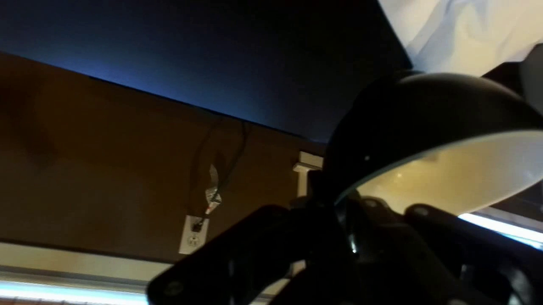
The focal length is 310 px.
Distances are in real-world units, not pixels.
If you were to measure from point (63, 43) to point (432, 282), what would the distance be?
0.464m

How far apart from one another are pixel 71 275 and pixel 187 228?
1.042 ft

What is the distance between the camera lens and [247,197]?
3.424ft

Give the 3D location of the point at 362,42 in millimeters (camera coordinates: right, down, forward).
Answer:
(98, -123, 340)

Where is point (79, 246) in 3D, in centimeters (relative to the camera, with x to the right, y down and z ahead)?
(-53.4, 25.5, 85.7)

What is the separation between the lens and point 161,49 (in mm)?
383

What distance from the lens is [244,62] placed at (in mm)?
383

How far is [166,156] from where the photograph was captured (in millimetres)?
1001

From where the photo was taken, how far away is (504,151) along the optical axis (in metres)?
0.182

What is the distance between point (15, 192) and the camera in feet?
2.770

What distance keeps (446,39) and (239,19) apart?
8.60 inches

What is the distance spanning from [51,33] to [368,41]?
0.372 meters

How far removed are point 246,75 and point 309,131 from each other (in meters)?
0.144

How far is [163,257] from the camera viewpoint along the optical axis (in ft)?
2.999

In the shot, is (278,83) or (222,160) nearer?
(278,83)

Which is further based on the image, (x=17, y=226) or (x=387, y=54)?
(x=17, y=226)

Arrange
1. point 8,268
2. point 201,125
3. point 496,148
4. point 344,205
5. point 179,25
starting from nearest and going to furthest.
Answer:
point 344,205
point 496,148
point 179,25
point 8,268
point 201,125

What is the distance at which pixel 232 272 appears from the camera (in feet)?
0.309

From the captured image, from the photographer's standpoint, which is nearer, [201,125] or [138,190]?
[138,190]

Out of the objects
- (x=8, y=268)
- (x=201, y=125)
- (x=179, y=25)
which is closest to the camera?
(x=179, y=25)

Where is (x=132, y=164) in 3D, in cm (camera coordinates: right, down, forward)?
(-43.4, 3.1, 96.1)

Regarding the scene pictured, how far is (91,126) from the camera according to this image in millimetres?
956

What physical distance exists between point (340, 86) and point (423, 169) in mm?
211
